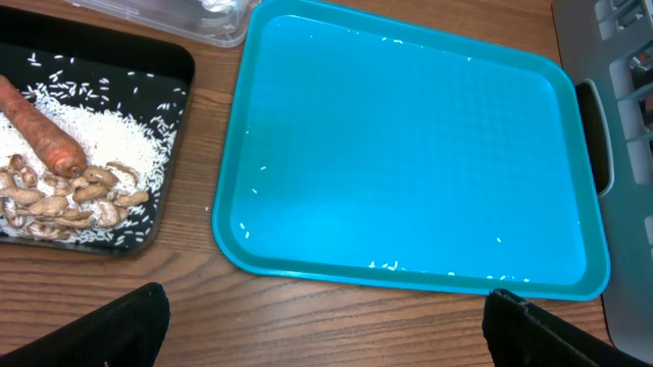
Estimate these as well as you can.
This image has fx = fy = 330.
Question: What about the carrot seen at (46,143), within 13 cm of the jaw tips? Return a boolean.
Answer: false

